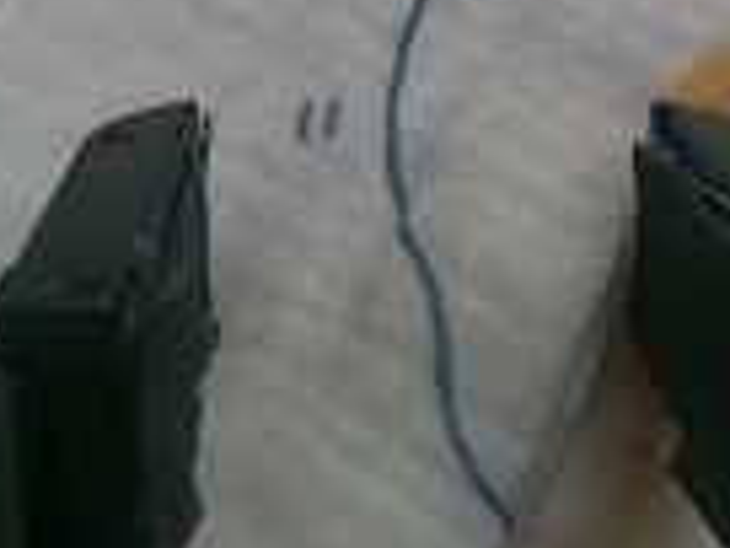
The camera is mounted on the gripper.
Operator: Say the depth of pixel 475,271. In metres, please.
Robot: Its depth is about 0.096 metres.
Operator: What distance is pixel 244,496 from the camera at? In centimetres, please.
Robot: About 9.1 centimetres.
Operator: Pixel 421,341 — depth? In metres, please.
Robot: I'd say 0.095 metres.
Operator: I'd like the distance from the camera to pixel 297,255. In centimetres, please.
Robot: Depth: 9.7 centimetres.
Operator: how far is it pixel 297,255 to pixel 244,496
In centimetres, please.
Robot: My estimate is 2.0 centimetres.
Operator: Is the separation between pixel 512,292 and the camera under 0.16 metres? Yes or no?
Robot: yes
